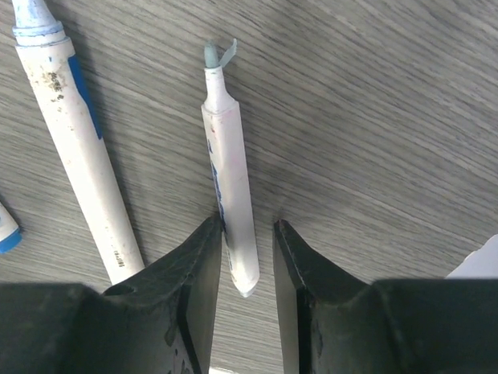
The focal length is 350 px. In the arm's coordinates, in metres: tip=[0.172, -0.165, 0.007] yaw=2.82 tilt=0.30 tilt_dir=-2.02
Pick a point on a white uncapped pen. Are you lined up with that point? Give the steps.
White uncapped pen: pixel (229, 166)
Where the gripper would land: (245, 227)
Gap right in the picture ≈ -0.005 m
Gap up in the picture ≈ 0.035 m
Picture right, in the arm's axes = (cos(yaw), sin(yaw)) = (cos(2.82), sin(2.82)) = (-0.949, 0.316)
Picture up, in the arm's axes = (-sin(yaw), cos(yaw)) = (-0.316, -0.949)
Move = gap right × picture right + gap up × picture up = -0.005 × (-0.949, 0.316) + 0.035 × (-0.316, -0.949) = (-0.006, -0.035) m
Goal = tip + move = (0.172, -0.165) + (-0.006, -0.035) = (0.166, -0.200) m
Distance to move = √((-0.006)² + (-0.035)²) = 0.036 m
Lined up (within 0.02 m)? 0.036 ≥ 0.02, so no
